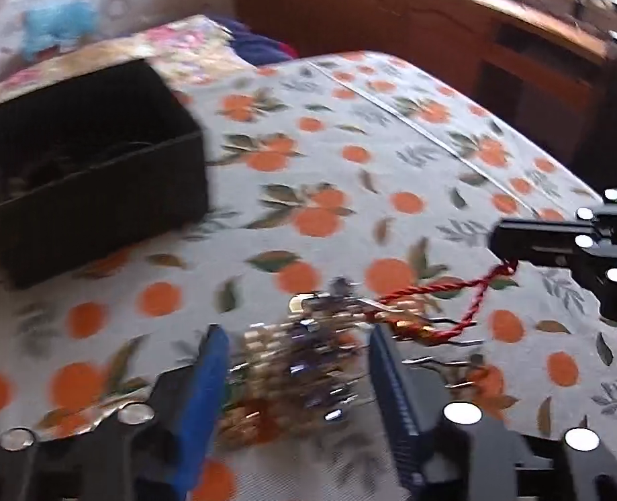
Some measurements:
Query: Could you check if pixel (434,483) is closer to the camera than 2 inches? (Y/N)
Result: N.
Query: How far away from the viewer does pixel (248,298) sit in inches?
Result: 7.9
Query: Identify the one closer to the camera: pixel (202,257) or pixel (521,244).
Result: pixel (521,244)
